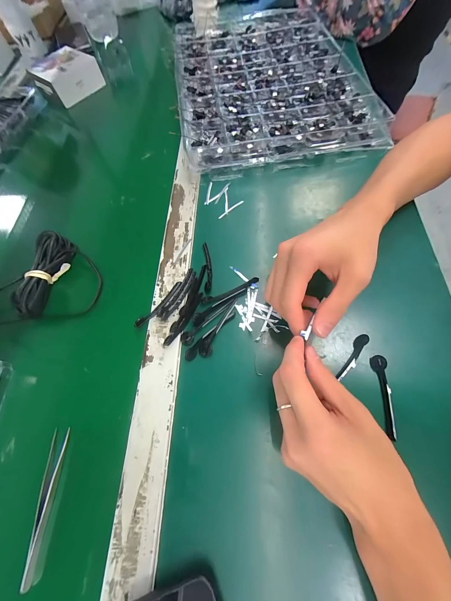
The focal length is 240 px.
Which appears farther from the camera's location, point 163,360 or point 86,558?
point 86,558

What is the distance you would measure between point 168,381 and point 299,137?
37.7cm

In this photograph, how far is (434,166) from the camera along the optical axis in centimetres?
27.6

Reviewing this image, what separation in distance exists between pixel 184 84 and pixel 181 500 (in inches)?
23.53

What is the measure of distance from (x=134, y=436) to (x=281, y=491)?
0.466ft

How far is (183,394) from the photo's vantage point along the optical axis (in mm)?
245

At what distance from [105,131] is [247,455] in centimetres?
107.5

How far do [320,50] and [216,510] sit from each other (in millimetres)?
730

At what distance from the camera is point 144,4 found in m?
0.706

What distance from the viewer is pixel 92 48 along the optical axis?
64.0cm

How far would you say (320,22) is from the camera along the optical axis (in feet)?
1.658

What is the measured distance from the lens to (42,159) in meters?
0.919

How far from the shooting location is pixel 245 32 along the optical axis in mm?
510

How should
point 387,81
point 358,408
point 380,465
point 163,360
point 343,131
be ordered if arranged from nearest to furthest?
1. point 380,465
2. point 358,408
3. point 163,360
4. point 343,131
5. point 387,81

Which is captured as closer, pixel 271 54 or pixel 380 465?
pixel 380 465

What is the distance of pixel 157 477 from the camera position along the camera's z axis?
0.712ft

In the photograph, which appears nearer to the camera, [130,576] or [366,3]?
[130,576]

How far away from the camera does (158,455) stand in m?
0.224

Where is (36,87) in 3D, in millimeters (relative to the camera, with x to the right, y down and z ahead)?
(-409, -461, 522)

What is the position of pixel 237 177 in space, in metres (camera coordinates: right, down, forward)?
(0.018, -0.189, 0.368)

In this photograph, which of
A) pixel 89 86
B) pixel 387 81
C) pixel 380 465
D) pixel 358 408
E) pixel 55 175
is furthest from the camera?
pixel 55 175

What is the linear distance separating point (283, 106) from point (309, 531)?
0.543 metres

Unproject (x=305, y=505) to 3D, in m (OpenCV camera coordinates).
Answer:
(0.068, 0.176, 0.206)
